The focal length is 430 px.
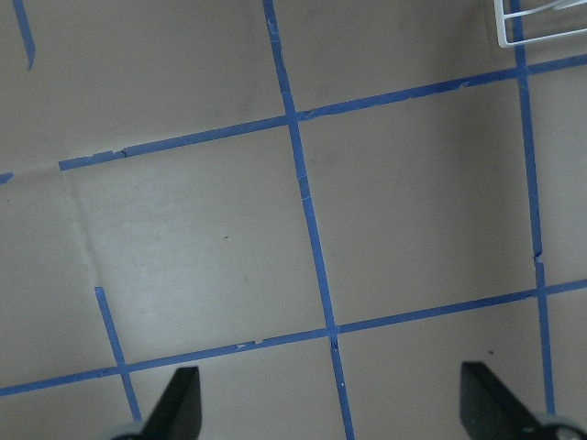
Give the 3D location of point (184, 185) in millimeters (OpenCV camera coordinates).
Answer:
(-118, -37, 454)

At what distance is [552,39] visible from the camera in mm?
424

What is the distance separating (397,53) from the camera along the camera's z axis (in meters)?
0.43

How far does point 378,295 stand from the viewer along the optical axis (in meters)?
0.48

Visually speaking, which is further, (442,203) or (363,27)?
(442,203)

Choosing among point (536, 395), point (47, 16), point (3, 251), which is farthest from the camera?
point (536, 395)

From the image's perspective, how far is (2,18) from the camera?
16.57 inches

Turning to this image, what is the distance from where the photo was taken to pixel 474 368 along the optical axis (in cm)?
13.6

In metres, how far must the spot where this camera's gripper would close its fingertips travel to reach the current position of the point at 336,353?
0.35

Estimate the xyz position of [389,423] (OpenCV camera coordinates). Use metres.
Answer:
(0.112, 0.244, 0.510)

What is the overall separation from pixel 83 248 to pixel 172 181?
0.415 feet

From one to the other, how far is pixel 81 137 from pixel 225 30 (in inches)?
7.32

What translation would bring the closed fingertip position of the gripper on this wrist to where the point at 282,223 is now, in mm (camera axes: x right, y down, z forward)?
(-26, -54, 301)

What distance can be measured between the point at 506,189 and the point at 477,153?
2.01 inches

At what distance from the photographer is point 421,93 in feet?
1.42

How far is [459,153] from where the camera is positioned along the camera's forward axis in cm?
44.6

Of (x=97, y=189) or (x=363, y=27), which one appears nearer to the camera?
(x=363, y=27)

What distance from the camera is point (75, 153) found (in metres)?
0.45

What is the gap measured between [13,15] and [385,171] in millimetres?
407

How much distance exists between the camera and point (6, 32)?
42.3cm

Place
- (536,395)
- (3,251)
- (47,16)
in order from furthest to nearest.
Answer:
(536,395)
(3,251)
(47,16)

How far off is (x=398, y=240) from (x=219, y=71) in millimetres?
258

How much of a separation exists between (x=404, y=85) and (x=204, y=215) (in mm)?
248

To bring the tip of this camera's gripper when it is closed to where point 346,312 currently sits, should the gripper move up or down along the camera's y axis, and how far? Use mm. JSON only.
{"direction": "down", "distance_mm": 46}

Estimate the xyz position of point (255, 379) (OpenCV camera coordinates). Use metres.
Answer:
(-0.047, 0.187, 0.499)

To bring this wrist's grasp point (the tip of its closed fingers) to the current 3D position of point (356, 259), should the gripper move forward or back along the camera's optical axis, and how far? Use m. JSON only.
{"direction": "forward", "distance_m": 0.309}

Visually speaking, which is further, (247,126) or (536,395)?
(536,395)
